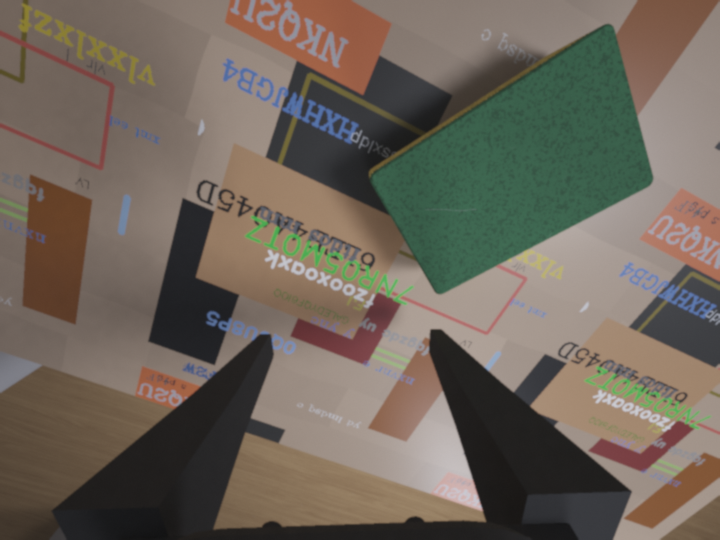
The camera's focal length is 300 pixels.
Query: Is it the case that the sponge near (519, 163) lies farther from the camera than the spot at (157, 279)? Yes or no?
Result: no
Query: which is deeper the spot at (200, 151) or the spot at (264, 500)
Result: the spot at (264, 500)
Query: Could you estimate how much farther the spot at (275, 435) is from the camera than the spot at (637, 295)? I need it in metres.
Result: about 0.050 m
Query: Which is nearer in depth, the spot at (325, 103) or the spot at (399, 352)?
Result: the spot at (325, 103)
Query: Based on this photo, what's the distance between the sponge near (519, 163) and the spot at (157, 279)? I need it in metres.
Result: about 0.228 m
Query: Quick check: how far is the spot at (264, 500) from the spot at (637, 295)? I need it in metres.
Result: about 1.462 m
Query: Checking: how far is the spot at (399, 352) from the spot at (325, 103)? I need it in metres.
Result: about 0.171 m
